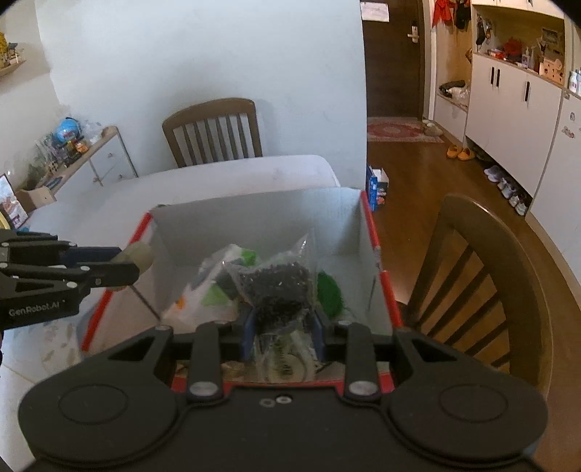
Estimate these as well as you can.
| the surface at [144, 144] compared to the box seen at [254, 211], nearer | The box seen at [254, 211]. |
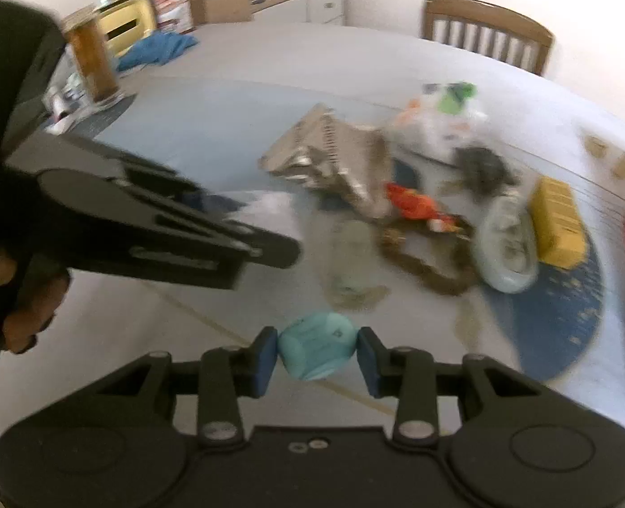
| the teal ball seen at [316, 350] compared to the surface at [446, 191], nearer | The teal ball seen at [316, 350]. |
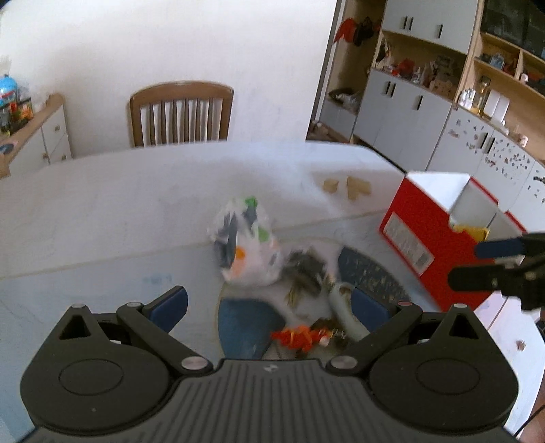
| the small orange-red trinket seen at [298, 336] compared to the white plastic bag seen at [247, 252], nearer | The small orange-red trinket. |
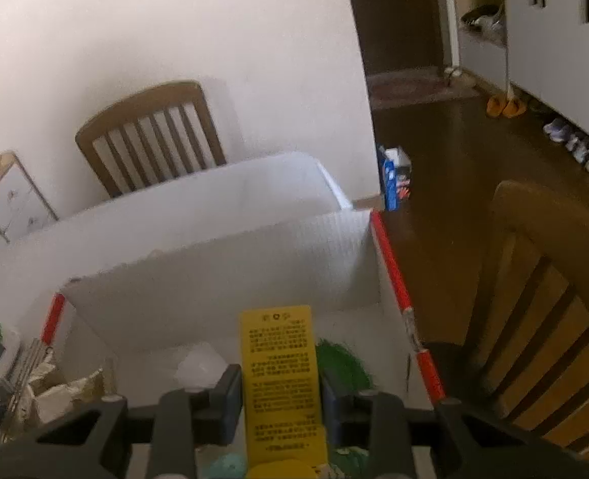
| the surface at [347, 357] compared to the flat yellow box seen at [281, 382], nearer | The flat yellow box seen at [281, 382]. |
